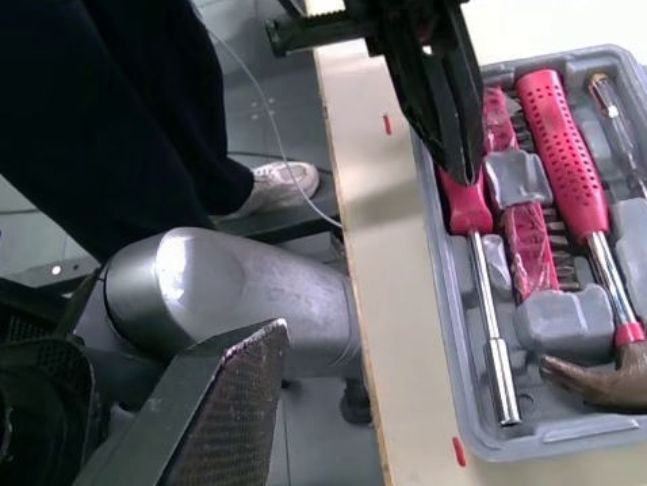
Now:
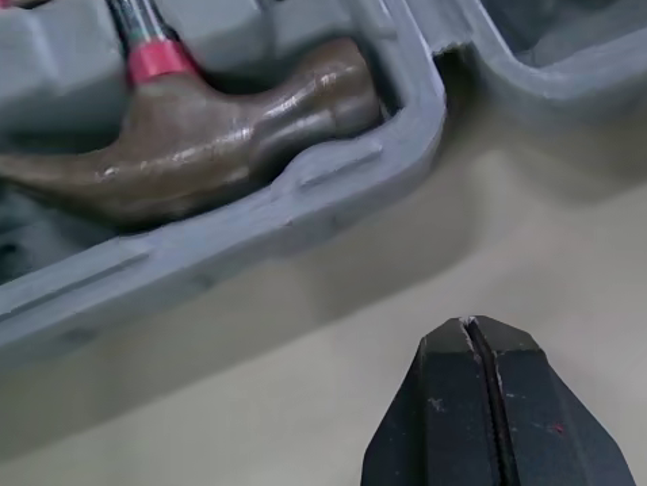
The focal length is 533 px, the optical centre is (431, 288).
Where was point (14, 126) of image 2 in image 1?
[561, 346]
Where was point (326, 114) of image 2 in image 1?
out of view
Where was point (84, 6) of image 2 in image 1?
[598, 296]
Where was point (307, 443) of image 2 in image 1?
out of view
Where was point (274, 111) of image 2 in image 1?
out of view
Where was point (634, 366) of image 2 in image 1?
out of view
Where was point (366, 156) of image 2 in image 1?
out of view
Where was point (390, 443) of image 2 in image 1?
on the gripper
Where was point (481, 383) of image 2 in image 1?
on the gripper
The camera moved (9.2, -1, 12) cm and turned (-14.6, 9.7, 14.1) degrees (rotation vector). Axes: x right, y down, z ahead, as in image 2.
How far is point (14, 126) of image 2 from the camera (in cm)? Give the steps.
Match in image 1: (561, 346)
Lens distortion: too large to triangulate
Depth by eye ≈ 9.8 cm
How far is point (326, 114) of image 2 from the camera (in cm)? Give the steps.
Match in image 1: out of view, so can't triangulate
Depth by eye ≈ 9.4 cm
